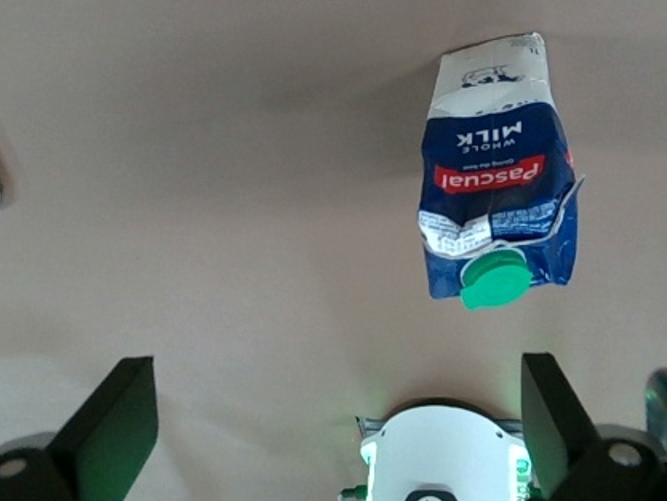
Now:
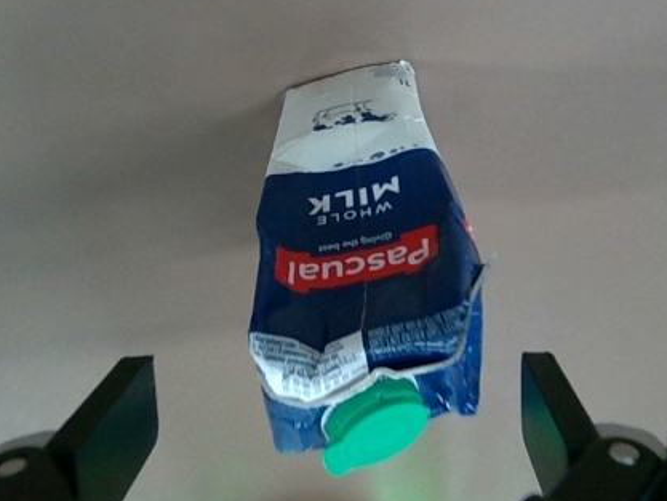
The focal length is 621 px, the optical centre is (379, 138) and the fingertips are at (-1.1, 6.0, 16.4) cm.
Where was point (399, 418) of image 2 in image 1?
[511, 275]
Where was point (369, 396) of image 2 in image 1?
[491, 258]
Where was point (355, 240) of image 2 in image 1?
[488, 163]
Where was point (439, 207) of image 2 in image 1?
[548, 143]
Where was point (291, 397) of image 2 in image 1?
[443, 253]
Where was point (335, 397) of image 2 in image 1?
[469, 254]
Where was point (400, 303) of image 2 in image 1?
[514, 200]
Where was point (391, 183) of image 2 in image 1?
[515, 126]
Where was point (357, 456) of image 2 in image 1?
[483, 299]
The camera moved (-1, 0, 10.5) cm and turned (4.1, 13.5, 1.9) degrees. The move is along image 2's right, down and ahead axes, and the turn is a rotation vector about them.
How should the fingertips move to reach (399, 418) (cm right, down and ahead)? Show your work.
Same point in image 1: (511, 275)
Lens distortion: small
With the camera's turn undone = (511, 275) rotated by (-4.1, -13.5, -1.9) degrees = (369, 317)
Disparity in y = 317 − 418 = -101 px
Pixels from centre = 317 − 138 = 179 px
Depth = (focal length × move down − pixels from centre × move ahead) / disparity = (621 × 0 − 179 × 10.5) / (-101) = (0 − 1879.5) / (-101) = -1879.5 / (-101) = 18.6 cm
Right of the camera = (x − centre x) × depth / focal length = (399 − 379) × 18.6 / 621 = 0.6 cm
Down from the camera = (y − centre y) × depth / focal length = (418 − 138) × 18.6 / 621 = 8.4 cm
Offset = (right, down, depth) − fingertips = (0.6, 8.4, 18.6) − (-1.1, 6.0, 16.4) = (1.7, 2.4, 2.2) cm
Would the fingertips close on that exact spot? no
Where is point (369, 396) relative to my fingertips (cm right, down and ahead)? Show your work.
Same point in image 1: (491, 258)
Lens distortion: small
With the camera's turn undone = (491, 258) rotated by (-4.1, -13.5, -1.9) degrees = (349, 301)
Disparity in y = 301 − 396 = -95 px
Pixels from centre = 301 − 138 = 163 px
Depth = (focal length × move down − pixels from centre × move ahead) / disparity = (621 × 0 − 163 × 10.5) / (-95) = (0 − 1711.5) / (-95) = -1711.5 / (-95) = 18.0 cm
Right of the camera = (x − centre x) × depth / focal length = (369 − 379) × 18.0 / 621 = -0.3 cm
Down from the camera = (y − centre y) × depth / focal length = (396 − 138) × 18.0 / 621 = 7.5 cm
Offset = (right, down, depth) − fingertips = (-0.3, 7.5, 18.0) − (-1.1, 6.0, 16.4) = (0.8, 1.5, 1.6) cm
Would the fingertips close on that exact spot? maybe
